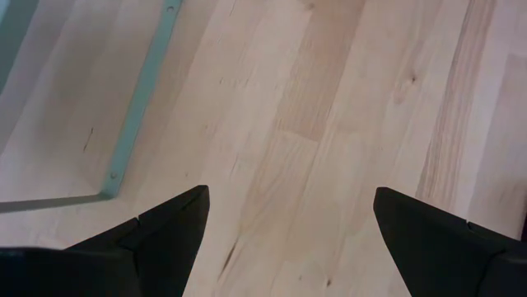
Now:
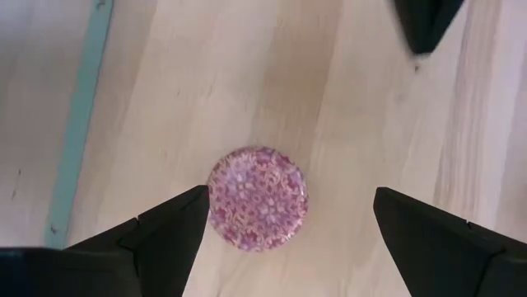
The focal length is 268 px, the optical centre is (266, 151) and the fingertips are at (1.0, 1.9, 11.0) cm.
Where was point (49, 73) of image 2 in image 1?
[124, 55]
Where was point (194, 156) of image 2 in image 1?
[228, 132]
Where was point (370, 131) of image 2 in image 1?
[371, 125]
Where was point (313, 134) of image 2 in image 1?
[325, 121]
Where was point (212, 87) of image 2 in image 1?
[248, 79]
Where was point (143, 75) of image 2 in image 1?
[196, 65]
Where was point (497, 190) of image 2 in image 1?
[473, 183]
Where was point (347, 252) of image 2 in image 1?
[343, 223]
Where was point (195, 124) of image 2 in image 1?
[231, 107]
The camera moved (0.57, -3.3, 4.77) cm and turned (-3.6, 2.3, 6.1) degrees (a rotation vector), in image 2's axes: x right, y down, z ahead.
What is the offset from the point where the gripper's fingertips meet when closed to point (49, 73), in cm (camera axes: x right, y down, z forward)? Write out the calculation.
Same point in image 1: (124, 55)
Lens distortion: small
Corrected for the turn = (124, 55) rotated by (3.6, -2.3, -6.1) degrees = (95, 50)
Shift in x = 95 − 49 = 46 px
Pixels from centre = 95 − 266 = -171 px
Depth = (focal length × move right − pixels from centre × move ahead) / shift = (268 × 0.57 − (-171) × 4.77) / 46 = (152.76 − (-815.67)) / 46 = 968.43 / 46 = 21.1 cm
Right of the camera ≈ -17.3 cm
Down from the camera ≈ -6.2 cm
Offset = (right, down, depth) − fingertips = (-17.3, -6.2, 21.1) − (1.0, 1.9, 11.0) = (-18.3, -8.1, 10.1) cm
If I closed now, would that point be between the fingertips? no
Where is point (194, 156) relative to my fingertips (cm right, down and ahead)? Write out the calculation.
Same point in image 1: (228, 132)
Lens distortion: small
Corrected for the turn = (228, 132) rotated by (3.6, -2.3, -6.1) degrees = (214, 120)
Shift in y = 120 − 156 = -36 px
Pixels from centre = 120 − 151 = -31 px
Depth = (focal length × move down − pixels from centre × move ahead) / shift = (268 × (-3.3) − (-31) × 4.77) / (-36) = (-884.4 − (-147.87)) / (-36) = -736.53 / (-36) = 20.5 cm
Right of the camera = (x − centre x) × depth / focal length = (194 − 266) × 20.5 / 268 = -5.5 cm
Down from the camera = (y − centre y) × depth / focal length = (156 − 151) × 20.5 / 268 = 0.4 cm
Offset = (right, down, depth) − fingertips = (-5.5, 0.4, 20.5) − (1.0, 1.9, 11.0) = (-6.5, -1.5, 9.5) cm
If I closed now, would that point be between the fingertips? no
